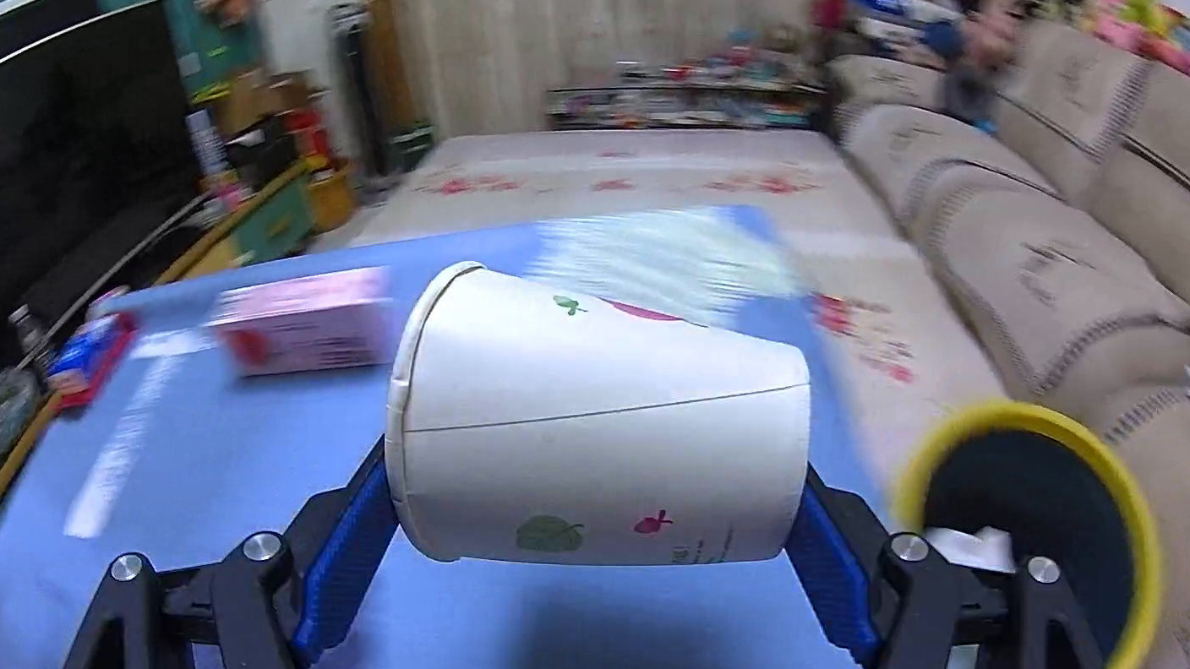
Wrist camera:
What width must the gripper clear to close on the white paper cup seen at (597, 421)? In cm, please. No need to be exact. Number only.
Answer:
6
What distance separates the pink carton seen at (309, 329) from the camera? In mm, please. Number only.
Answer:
284
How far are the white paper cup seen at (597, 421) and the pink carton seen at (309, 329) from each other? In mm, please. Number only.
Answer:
252
